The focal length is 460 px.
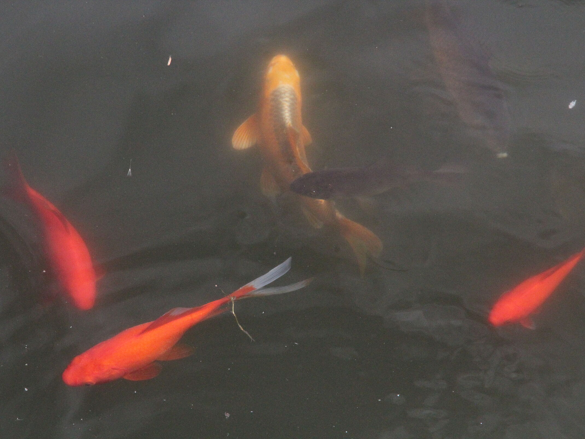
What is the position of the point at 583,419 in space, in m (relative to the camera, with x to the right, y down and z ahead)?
(1.84, 1.27, 2.92)

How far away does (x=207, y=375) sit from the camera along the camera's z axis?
10.2 ft

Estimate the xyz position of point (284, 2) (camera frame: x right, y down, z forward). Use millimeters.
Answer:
(-62, -1686, 3580)

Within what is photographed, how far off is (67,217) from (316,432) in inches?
88.6

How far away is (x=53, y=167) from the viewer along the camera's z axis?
3.30m

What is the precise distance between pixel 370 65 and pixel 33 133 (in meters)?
2.52

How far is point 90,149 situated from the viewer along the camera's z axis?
11.0 ft

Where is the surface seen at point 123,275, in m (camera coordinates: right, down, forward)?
(-1.16, 0.39, 3.17)

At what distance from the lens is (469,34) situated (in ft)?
10.8

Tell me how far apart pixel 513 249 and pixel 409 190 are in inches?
31.6

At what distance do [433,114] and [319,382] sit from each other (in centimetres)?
205

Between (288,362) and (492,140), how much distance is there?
2.06 metres

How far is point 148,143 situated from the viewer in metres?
3.37

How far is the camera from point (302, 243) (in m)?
3.16

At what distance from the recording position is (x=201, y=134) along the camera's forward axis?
340 cm

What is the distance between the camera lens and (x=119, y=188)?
330cm

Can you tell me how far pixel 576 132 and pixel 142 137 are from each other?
309 centimetres

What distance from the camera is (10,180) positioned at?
326cm
